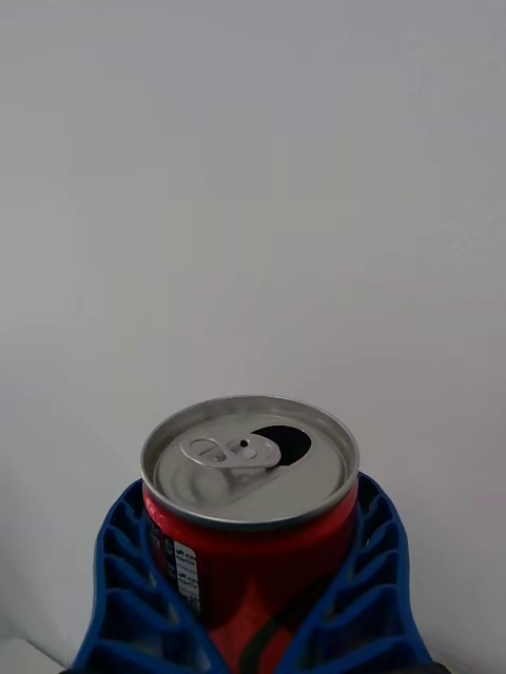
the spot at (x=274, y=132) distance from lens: 19.7 cm
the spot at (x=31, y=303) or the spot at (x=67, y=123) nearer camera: the spot at (x=67, y=123)
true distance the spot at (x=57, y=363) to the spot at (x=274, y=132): 28.3 cm
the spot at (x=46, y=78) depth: 28.3 cm
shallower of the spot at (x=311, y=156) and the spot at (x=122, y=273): the spot at (x=311, y=156)
